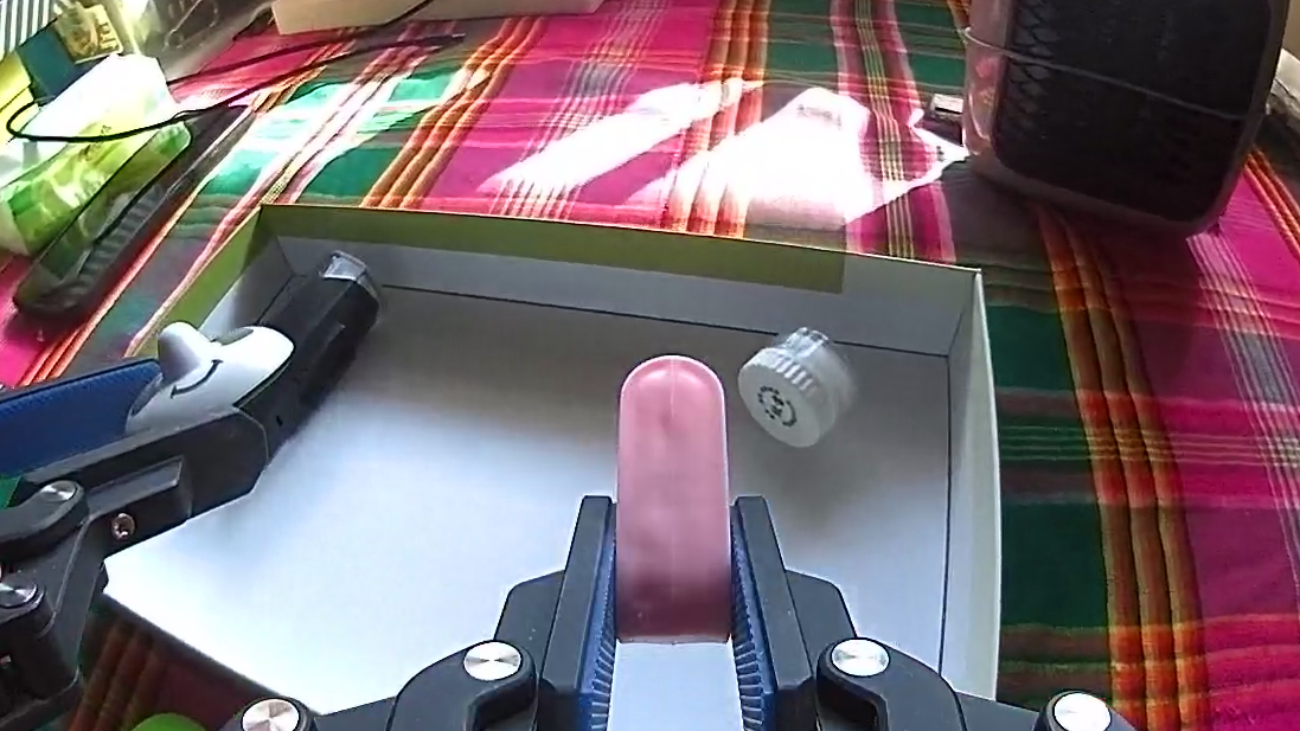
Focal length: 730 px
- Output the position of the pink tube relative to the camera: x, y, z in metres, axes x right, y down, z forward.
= (0.001, 0.014, 0.116)
